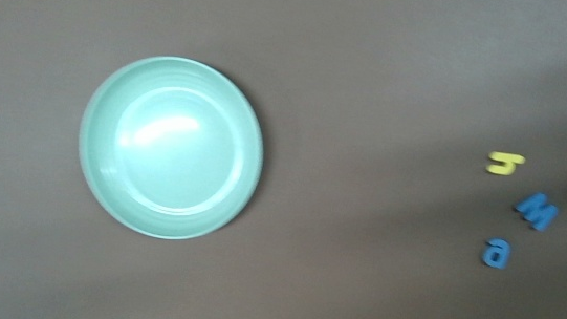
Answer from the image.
1. Can you estimate how wide the green plate actually is?
20.1 centimeters
2. Teleop here, how wide is the blue a-like letter seen at [535, 209] so I can set the jaws?
3.9 centimeters
